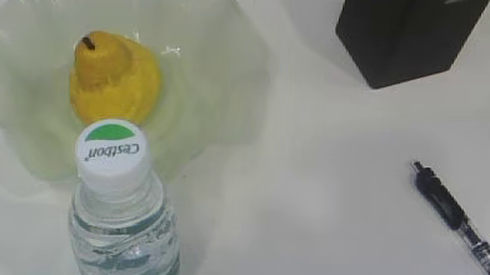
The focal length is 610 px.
Query: If a point cloud filter discards everything beyond a cutoff distance, which of the lumpy yellow pear or the bottle cap at (113, 156) could survive while the other is cut?
Result: the bottle cap
Query: If you cut the photo in half but wanted to keep the lumpy yellow pear, which half would you keep, left or right?
Result: left
Query: Suppose the lumpy yellow pear and the bottle cap at (113, 156) were aligned directly in front of the lens, one behind the other. Which would hide the other, the lumpy yellow pear or the bottle cap at (113, 156)?
Result: the bottle cap
